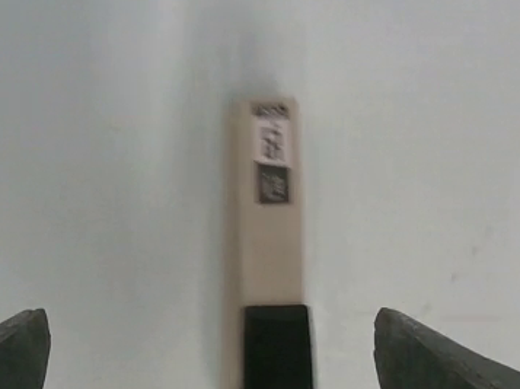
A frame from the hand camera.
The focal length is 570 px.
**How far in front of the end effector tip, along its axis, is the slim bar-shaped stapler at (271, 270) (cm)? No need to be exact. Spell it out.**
five centimetres

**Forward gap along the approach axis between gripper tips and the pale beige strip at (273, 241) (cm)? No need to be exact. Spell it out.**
six centimetres

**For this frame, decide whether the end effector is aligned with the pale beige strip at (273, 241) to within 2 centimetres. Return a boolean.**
false

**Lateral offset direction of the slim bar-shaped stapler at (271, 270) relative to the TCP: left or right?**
right

